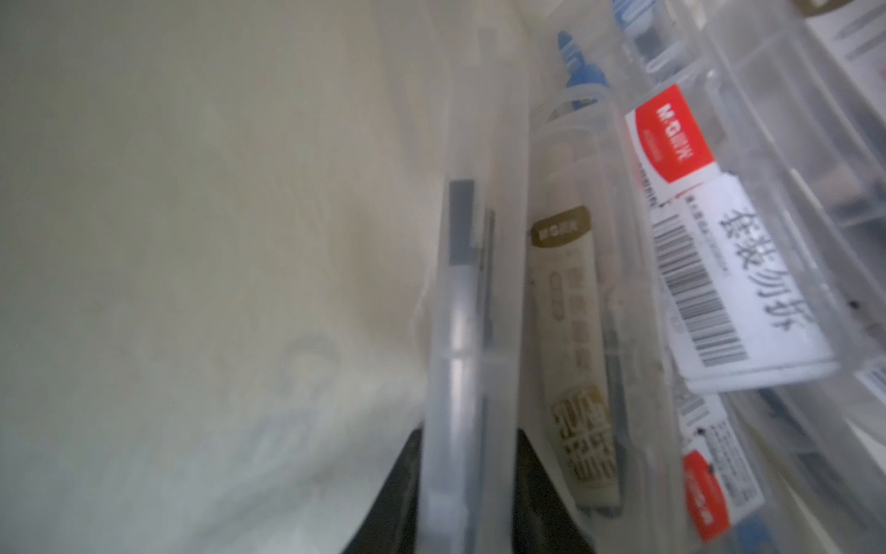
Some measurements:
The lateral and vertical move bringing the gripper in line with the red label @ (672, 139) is 2 in right and 3 in up.
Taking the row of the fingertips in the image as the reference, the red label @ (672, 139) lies above it.
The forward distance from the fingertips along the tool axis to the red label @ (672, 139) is 1 in.
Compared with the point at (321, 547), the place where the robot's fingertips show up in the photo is higher.
